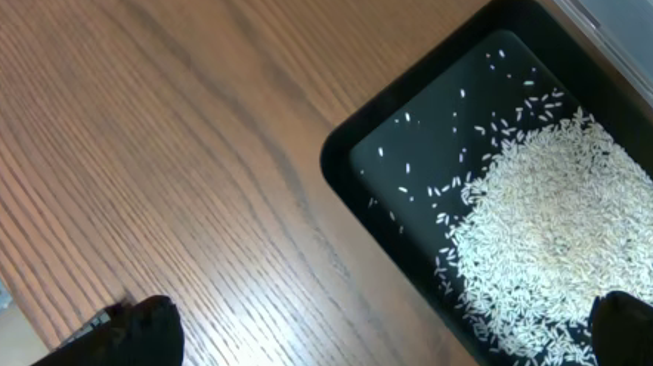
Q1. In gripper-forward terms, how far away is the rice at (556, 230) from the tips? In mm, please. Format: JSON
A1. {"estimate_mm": 208}

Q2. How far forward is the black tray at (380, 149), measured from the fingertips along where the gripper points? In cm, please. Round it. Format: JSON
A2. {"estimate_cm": 24}

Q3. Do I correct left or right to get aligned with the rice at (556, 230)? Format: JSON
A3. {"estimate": "right"}

